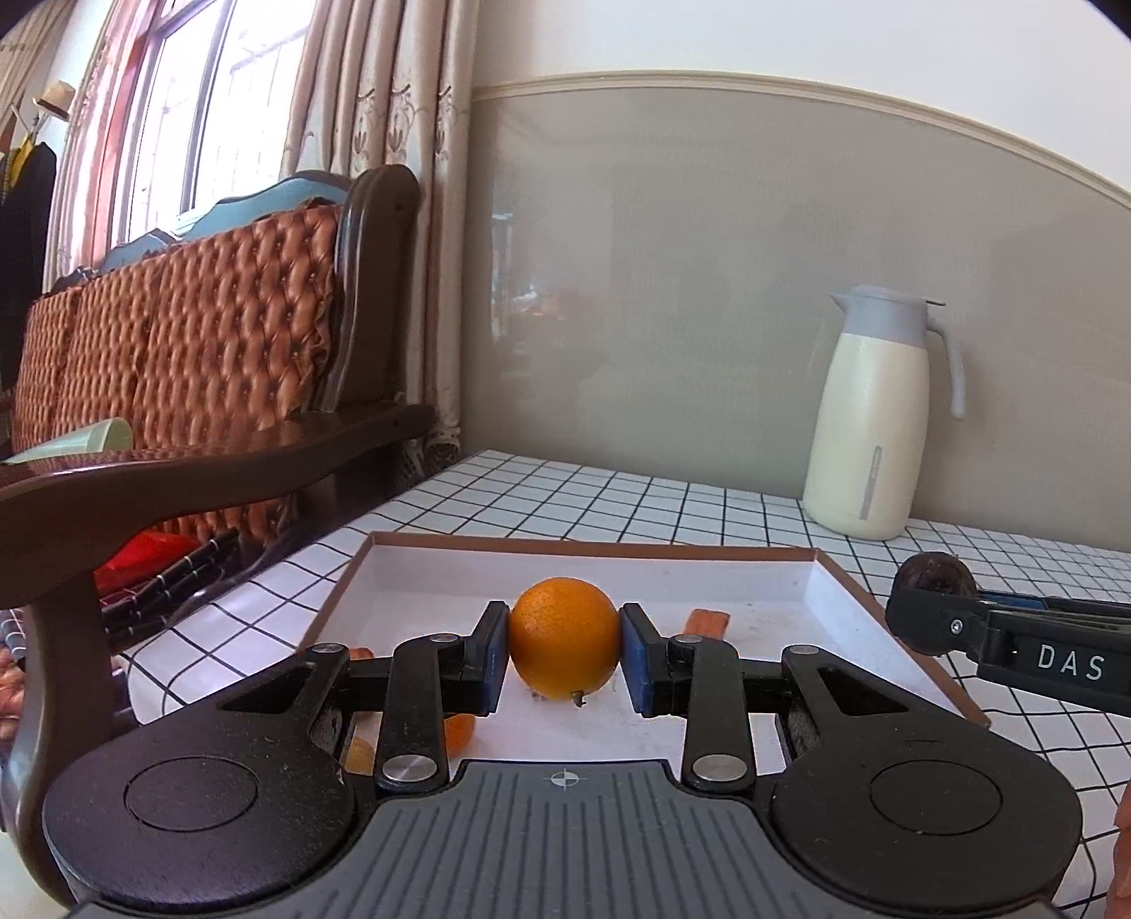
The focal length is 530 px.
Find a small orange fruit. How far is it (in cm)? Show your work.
Position in the image: (563, 626)
Edges: (564, 577), (564, 699)
Apparent span = 699 - 577 = 122 px
Physical span ≈ 3.3 cm
Distance from the camera = focal length · physical span / apparent span = 530 · 3.3 / 122 = 14.3 cm
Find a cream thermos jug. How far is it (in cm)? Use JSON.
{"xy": [869, 435], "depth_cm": 48.1}
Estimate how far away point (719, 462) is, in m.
0.68
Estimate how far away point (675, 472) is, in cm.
70.2
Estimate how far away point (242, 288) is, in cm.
61.4
